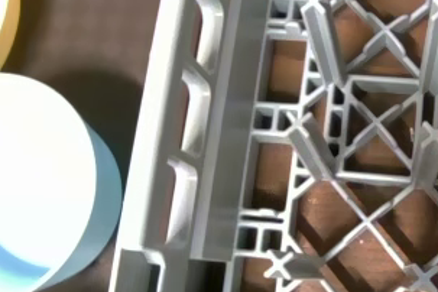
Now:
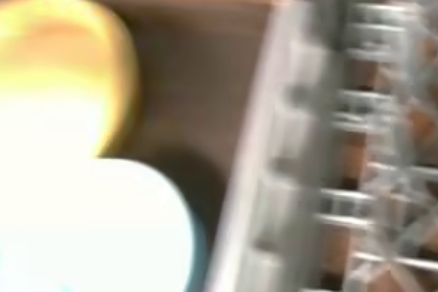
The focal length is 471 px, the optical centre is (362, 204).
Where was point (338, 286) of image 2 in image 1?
[282, 206]
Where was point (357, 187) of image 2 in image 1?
[298, 100]
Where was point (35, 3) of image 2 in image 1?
out of view
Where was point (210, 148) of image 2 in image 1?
[131, 64]
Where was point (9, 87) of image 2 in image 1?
out of view
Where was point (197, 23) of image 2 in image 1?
out of view
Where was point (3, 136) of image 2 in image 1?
out of view
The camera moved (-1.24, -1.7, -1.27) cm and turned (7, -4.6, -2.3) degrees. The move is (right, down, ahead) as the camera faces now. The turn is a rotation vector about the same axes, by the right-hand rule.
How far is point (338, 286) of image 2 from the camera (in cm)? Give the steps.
Same point in image 1: (282, 206)
Lens distortion: small
With the camera's turn undone = (282, 206) rotated by (-7, 4.6, 2.3) degrees = (319, 261)
Parallax in y = 261 − 286 = -25 px
Pixels from centre = 261 − 204 = 57 px
Depth = (focal length × move down − pixels from centre × move ahead) / parallax = (471 × (-1.7) − 57 × (-1.27)) / (-25) = (-800.7 − (-72.39)) / (-25) = -728.31 / (-25) = 29.1 cm
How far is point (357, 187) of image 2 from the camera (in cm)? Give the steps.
Same point in image 1: (298, 100)
Lens distortion: small
With the camera's turn undone = (298, 100) rotated by (-7, 4.6, 2.3) degrees = (340, 158)
Parallax in y = 158 − 187 = -29 px
Pixels from centre = 158 − 204 = -46 px
Depth = (focal length × move down − pixels from centre × move ahead) / parallax = (471 × (-1.7) − (-46) × (-1.27)) / (-29) = (-800.7 − 58.42) / (-29) = -859.12 / (-29) = 29.6 cm
